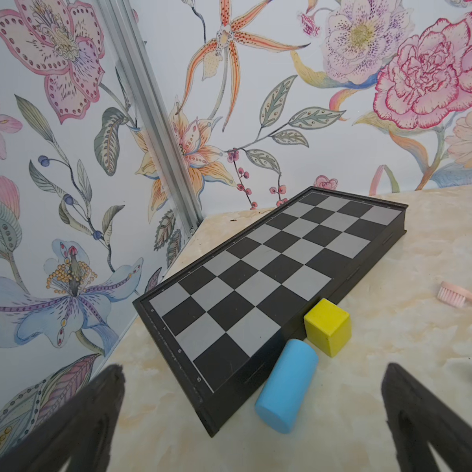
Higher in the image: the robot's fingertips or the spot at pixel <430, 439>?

The robot's fingertips.

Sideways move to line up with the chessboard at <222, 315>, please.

3.0 centimeters to the left.

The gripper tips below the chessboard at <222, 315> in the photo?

Yes.

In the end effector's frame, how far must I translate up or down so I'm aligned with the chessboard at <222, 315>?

9.4 centimeters down.

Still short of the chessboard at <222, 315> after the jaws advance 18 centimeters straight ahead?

No.

